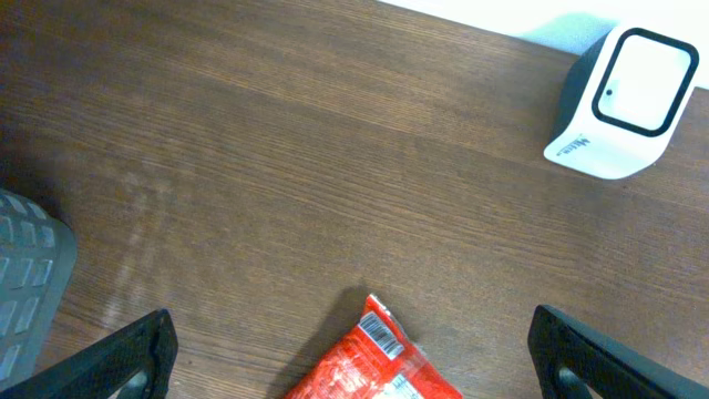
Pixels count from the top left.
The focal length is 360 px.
sideways and up-down fingertip shift to the red bag @ [374, 366] ... right by 16 mm and down by 182 mm
the grey basket @ [38, 243] offset from gripper (L/R) ... left by 255 mm
TCP advance needed to reach the grey basket @ [38, 243] ... 170 mm
gripper advance to level with the red bag @ [374, 366] ... 136 mm
